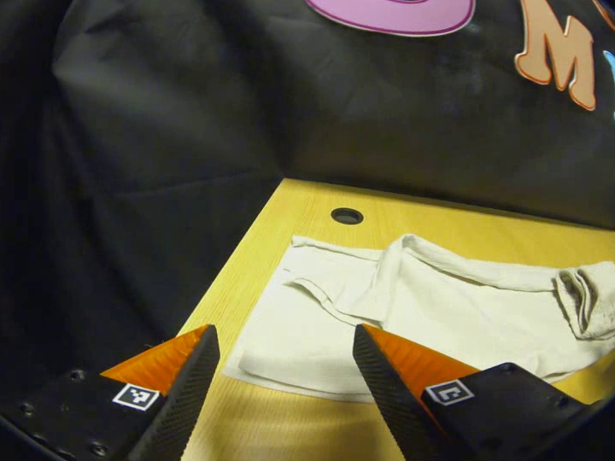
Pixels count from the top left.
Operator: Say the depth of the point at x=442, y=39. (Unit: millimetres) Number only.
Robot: 322
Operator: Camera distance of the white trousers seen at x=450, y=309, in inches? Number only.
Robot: 10.2
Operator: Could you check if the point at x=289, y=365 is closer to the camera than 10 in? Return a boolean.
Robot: true
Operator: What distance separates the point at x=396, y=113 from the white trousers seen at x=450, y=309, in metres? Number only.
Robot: 0.400
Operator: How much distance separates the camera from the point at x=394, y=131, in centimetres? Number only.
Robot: 48.2
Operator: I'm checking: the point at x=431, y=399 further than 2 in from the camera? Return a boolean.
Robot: true
